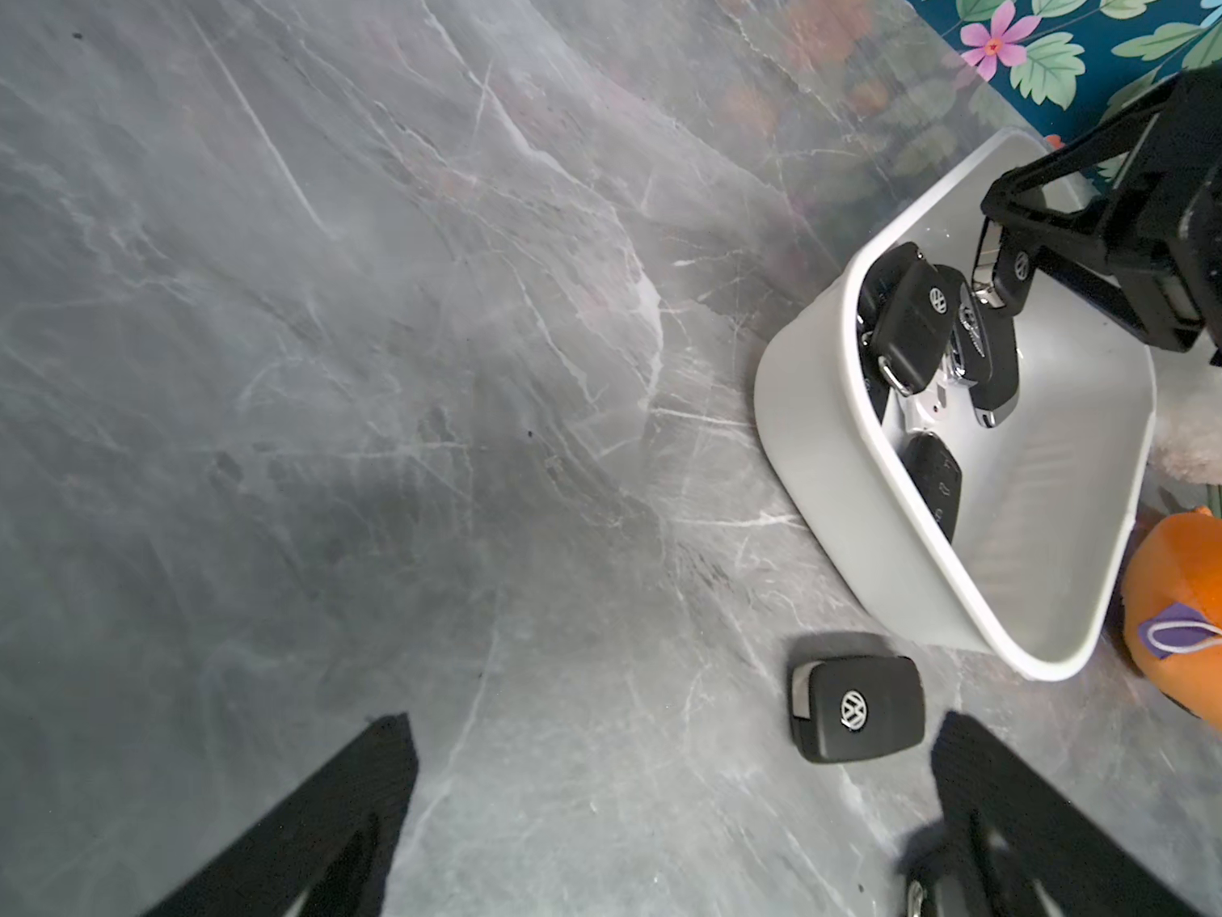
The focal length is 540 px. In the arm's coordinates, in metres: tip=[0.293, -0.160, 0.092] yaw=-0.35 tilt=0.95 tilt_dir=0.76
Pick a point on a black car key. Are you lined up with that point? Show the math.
Black car key: at (933, 470)
Going straight down, the gripper lands at: (541, 702)
Gap right in the picture ≈ 0.170 m
Gap up in the picture ≈ 0.085 m
Picture right, in the arm's axes = (cos(yaw), sin(yaw)) = (cos(-0.35), sin(-0.35)) = (0.939, -0.343)
Picture up, in the arm's axes = (-sin(yaw), cos(yaw)) = (0.343, 0.939)
Move = gap right * picture right + gap up * picture up = 0.170 * (0.939, -0.343) + 0.085 * (0.343, 0.939) = (0.189, 0.022) m
New position = tip + move = (0.293, -0.160) + (0.189, 0.022) = (0.482, -0.138) m
Length of the move = sqrt(0.189^2 + 0.022^2) = 0.190 m
Lined up (within 0.02 m)? 0.190 >= 0.02, so no
